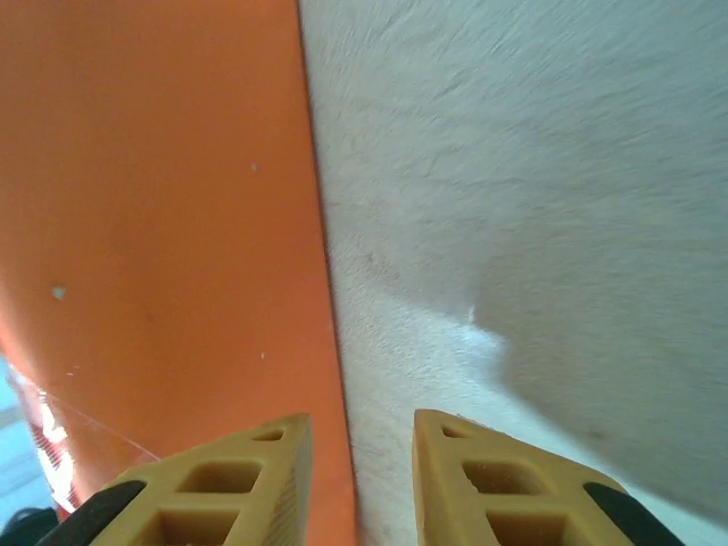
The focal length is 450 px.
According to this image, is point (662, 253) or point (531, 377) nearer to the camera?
point (662, 253)

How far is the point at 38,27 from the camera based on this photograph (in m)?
0.07

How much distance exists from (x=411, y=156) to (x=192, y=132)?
4.4 centimetres

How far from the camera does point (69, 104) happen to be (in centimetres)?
7.5

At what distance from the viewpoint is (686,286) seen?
65 mm

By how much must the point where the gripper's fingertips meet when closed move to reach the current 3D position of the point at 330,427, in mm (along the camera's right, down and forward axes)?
(-11, 16, 49)

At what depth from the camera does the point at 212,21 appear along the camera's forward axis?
0.284 feet

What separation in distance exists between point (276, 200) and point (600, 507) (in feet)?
0.28

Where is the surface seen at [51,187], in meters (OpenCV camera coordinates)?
(-0.053, -0.014, 0.076)

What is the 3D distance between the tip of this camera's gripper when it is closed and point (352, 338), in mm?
38

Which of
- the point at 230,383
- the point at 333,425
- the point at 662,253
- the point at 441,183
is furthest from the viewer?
the point at 333,425

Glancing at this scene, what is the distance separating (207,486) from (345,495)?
100 mm

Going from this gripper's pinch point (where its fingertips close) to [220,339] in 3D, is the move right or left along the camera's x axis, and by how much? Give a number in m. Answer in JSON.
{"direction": "left", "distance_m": 0.034}

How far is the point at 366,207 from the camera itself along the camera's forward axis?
0.346ft

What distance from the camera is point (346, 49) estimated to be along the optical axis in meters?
0.09

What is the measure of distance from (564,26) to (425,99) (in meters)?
0.03

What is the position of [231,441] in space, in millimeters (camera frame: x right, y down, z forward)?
(-22, 30, 77)

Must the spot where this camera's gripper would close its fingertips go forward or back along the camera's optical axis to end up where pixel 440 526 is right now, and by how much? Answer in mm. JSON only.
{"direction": "back", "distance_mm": 27}

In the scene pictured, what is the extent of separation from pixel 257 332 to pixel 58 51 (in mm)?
70

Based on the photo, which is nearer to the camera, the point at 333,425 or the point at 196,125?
the point at 196,125

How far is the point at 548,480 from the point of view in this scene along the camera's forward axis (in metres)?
0.07

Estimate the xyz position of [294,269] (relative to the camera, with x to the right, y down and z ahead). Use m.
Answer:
(-0.017, 0.000, 0.116)

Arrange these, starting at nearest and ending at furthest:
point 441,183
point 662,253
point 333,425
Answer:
point 662,253, point 441,183, point 333,425

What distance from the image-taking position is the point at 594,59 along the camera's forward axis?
63 millimetres

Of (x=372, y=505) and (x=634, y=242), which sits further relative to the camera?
(x=372, y=505)

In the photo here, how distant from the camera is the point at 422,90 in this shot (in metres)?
0.08

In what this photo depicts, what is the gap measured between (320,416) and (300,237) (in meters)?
0.06
